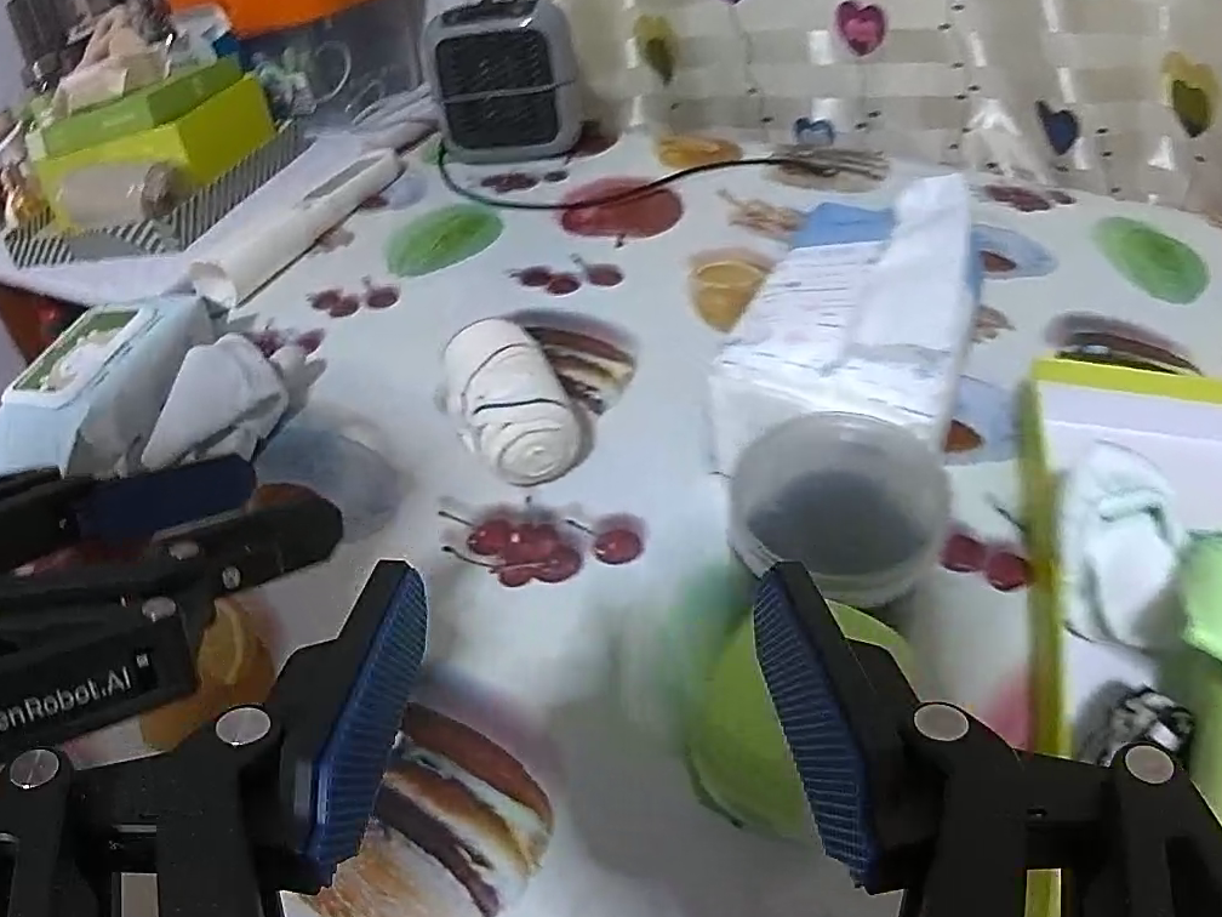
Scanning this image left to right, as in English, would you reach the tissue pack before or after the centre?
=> after
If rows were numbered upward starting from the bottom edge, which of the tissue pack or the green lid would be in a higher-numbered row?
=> the tissue pack
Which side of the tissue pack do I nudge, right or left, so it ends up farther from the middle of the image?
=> left
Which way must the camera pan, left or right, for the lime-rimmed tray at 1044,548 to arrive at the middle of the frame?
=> right
